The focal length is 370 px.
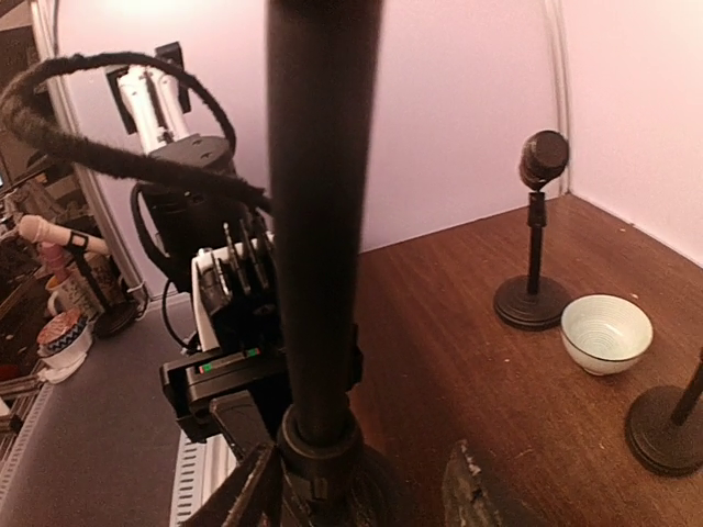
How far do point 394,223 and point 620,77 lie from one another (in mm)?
565

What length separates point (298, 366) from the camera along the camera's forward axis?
2.61 inches

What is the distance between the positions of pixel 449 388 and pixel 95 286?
0.686 m

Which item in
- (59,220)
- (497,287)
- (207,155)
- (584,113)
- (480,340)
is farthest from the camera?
(59,220)

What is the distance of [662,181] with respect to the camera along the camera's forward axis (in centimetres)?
51.7

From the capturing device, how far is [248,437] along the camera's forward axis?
0.135 meters

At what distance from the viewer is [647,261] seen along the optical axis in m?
0.497

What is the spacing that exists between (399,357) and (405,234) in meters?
0.379

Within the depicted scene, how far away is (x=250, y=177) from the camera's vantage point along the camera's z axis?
2.216 feet

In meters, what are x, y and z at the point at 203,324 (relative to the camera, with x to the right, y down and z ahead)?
(-0.069, 0.028, 0.156)

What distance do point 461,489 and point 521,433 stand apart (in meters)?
0.307

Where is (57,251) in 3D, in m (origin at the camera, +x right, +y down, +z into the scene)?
(-0.610, -0.018, 0.590)

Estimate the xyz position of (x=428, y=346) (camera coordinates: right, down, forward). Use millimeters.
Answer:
(93, 111, 469)

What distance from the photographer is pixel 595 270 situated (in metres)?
0.514

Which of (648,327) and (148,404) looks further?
(148,404)

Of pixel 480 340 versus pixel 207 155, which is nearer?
pixel 207 155

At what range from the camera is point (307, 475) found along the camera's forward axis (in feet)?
0.285

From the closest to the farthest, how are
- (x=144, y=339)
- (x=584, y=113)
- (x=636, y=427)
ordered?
(x=636, y=427) < (x=144, y=339) < (x=584, y=113)

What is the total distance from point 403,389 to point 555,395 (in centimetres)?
17.6

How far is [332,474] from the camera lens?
0.085 m

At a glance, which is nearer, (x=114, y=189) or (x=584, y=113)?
(x=114, y=189)

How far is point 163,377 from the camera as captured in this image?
0.498ft

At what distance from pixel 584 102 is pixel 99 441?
3.561ft
